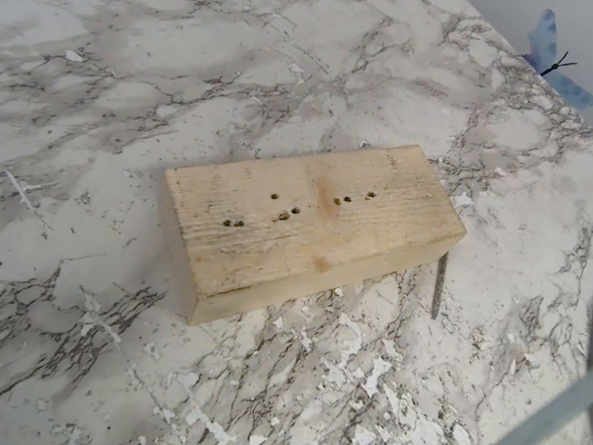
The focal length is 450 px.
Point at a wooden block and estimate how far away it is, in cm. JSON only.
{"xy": [284, 228], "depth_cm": 27.0}
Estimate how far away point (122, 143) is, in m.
0.304
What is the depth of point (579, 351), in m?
0.369
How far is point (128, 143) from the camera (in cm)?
30.5
